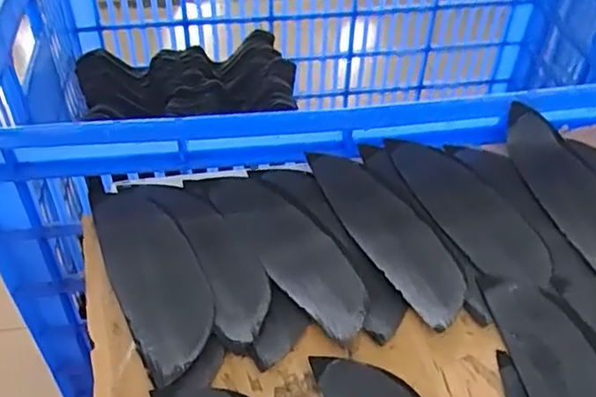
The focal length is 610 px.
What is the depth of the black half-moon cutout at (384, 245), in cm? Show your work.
Edge pixels: (308, 154), (452, 322)
True span ~ 12.8 cm
Span in pixels = sqrt((452 - 308)**2 + (322 - 154)**2) = 221 px
Depth = focal length * true span / span in pixels = 610 * 12.8 / 221 = 35.3 cm
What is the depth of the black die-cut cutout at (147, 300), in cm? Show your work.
Edge pixels: (109, 196), (181, 374)
True span ~ 10.7 cm
Span in pixels = sqrt((181 - 109)**2 + (374 - 196)**2) = 192 px
Depth = focal length * true span / span in pixels = 610 * 10.7 / 192 = 34.0 cm
